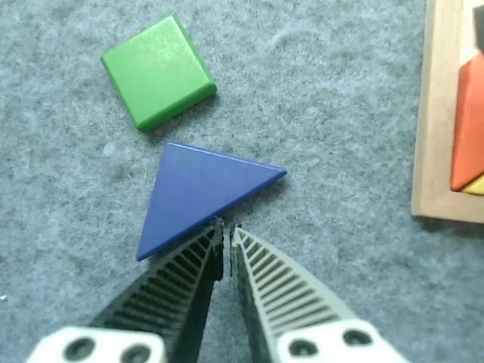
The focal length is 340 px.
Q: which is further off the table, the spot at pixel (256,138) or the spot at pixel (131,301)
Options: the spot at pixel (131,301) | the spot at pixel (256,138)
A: the spot at pixel (131,301)
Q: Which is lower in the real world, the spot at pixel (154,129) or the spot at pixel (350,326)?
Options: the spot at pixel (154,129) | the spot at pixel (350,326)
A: the spot at pixel (154,129)
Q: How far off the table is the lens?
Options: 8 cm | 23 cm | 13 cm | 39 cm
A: 13 cm
